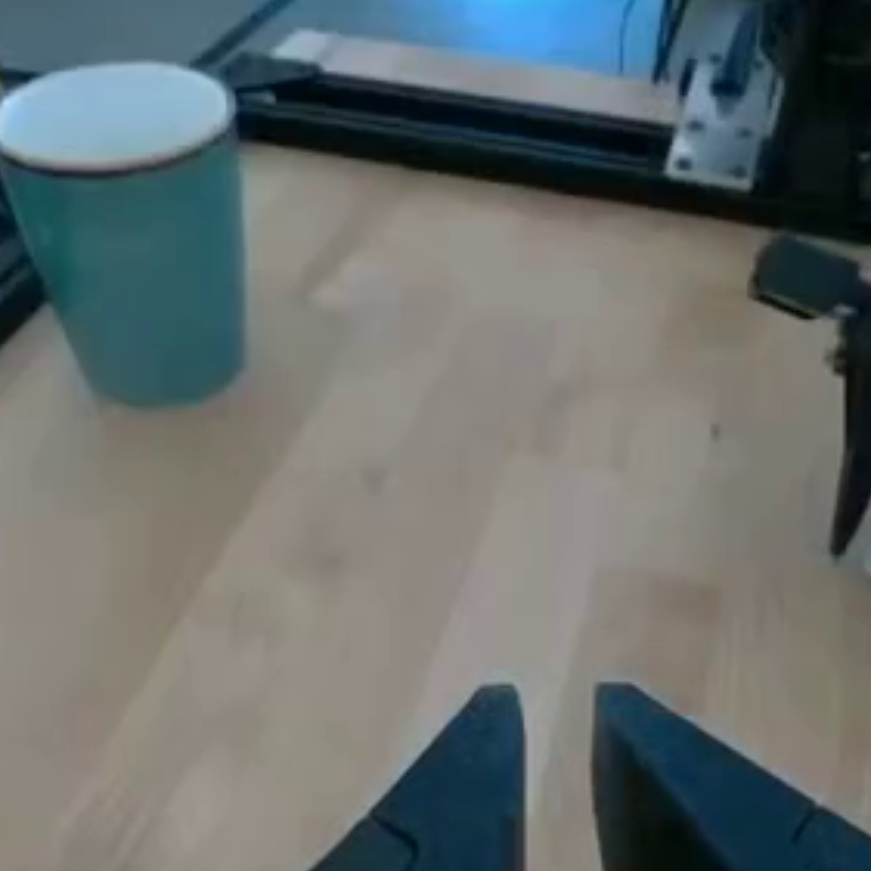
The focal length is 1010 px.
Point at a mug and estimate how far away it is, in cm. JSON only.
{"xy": [110, 131], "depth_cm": 36.9}
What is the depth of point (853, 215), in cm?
54.7
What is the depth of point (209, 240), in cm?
39.1
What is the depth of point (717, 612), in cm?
36.8
